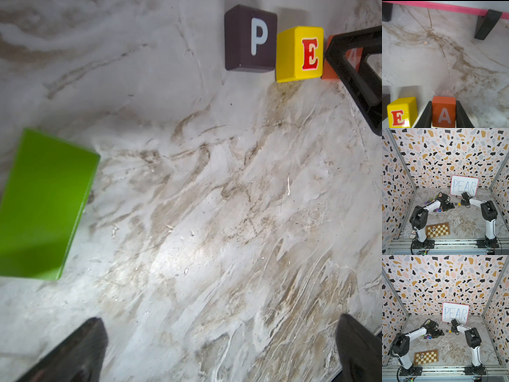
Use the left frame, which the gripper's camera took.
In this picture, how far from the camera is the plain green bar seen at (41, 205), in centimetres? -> Somewhere near 11.1 centimetres.
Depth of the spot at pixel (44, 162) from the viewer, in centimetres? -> Around 10.8 centimetres.
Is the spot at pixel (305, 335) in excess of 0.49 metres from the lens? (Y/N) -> N
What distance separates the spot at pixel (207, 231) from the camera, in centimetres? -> About 17.2 centimetres from the camera.
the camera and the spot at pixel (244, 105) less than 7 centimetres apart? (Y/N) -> N
